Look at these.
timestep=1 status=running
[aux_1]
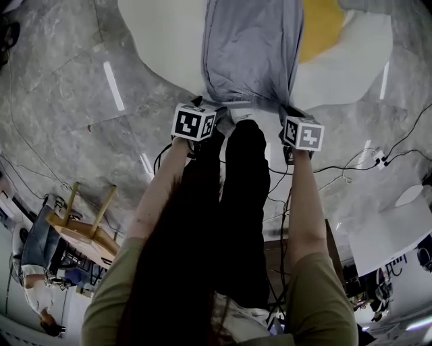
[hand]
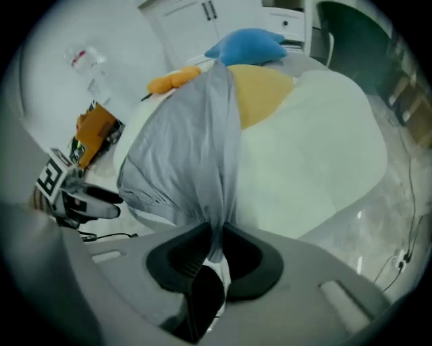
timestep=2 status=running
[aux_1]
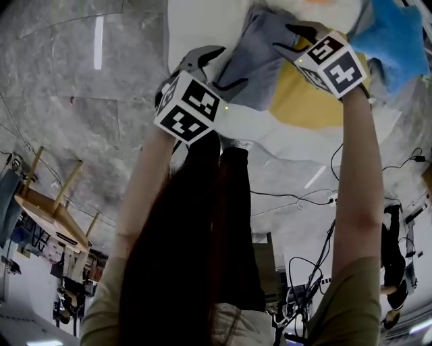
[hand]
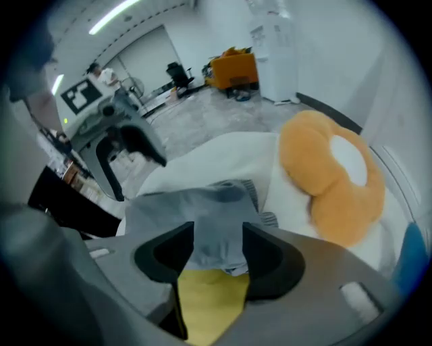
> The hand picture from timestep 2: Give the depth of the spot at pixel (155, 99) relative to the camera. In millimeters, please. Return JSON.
{"estimate_mm": 2605}
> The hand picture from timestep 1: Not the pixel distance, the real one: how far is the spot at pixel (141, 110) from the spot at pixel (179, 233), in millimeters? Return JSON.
{"estimate_mm": 530}
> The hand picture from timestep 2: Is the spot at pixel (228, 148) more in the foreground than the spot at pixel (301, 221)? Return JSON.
{"estimate": false}
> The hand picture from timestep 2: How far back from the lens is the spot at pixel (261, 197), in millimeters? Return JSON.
{"estimate_mm": 177}
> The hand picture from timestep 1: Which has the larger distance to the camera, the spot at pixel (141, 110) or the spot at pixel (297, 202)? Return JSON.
{"estimate": "spot at pixel (141, 110)"}
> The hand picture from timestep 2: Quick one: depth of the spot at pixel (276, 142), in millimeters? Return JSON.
{"estimate_mm": 216}
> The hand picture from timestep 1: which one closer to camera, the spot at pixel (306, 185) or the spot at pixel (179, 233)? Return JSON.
{"estimate": "spot at pixel (179, 233)"}
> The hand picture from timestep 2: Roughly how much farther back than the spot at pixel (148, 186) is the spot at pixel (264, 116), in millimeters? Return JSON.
{"estimate_mm": 456}
